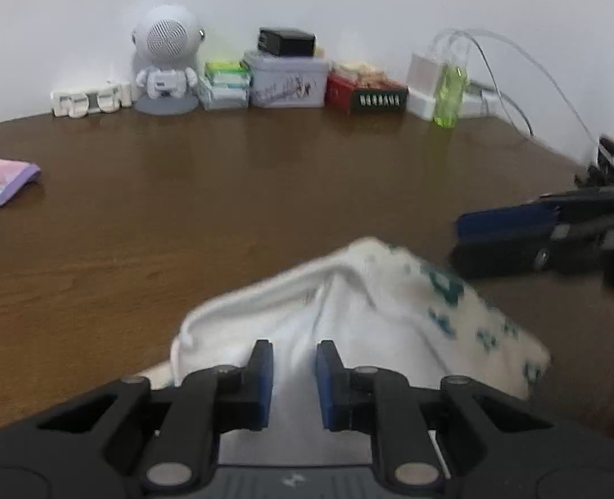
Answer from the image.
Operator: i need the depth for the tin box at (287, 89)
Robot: 508 mm or so.
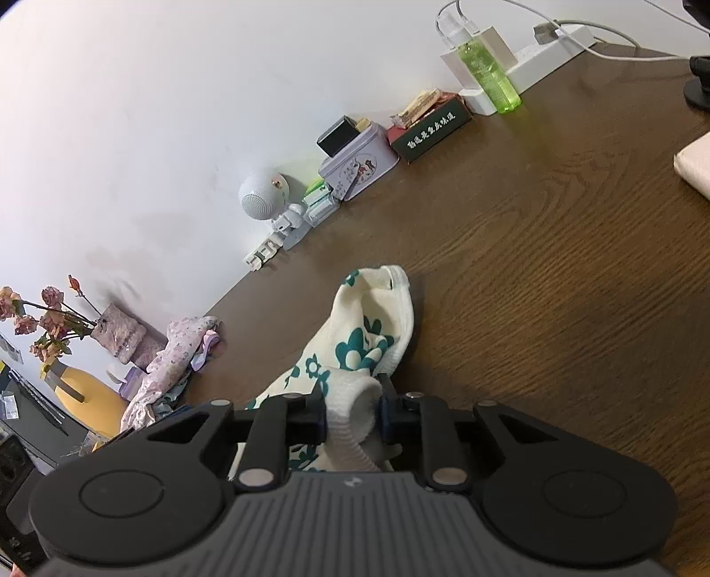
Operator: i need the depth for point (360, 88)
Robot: 412 mm or so.
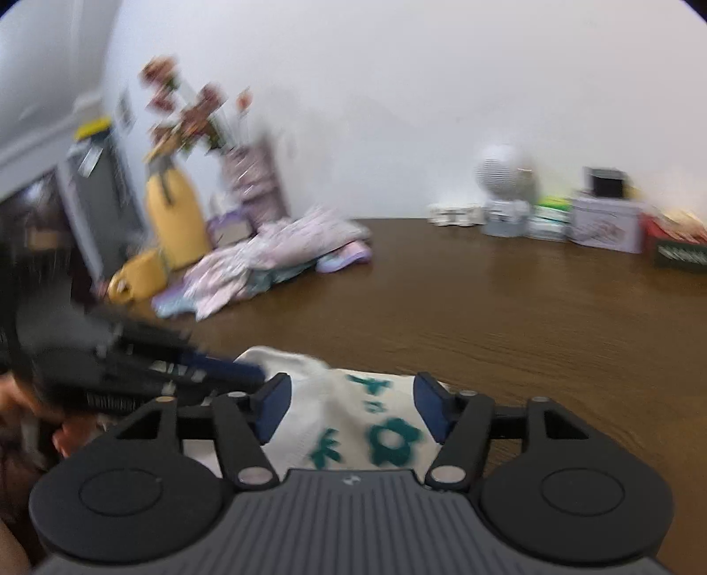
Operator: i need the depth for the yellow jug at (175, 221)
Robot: 708 mm or so.
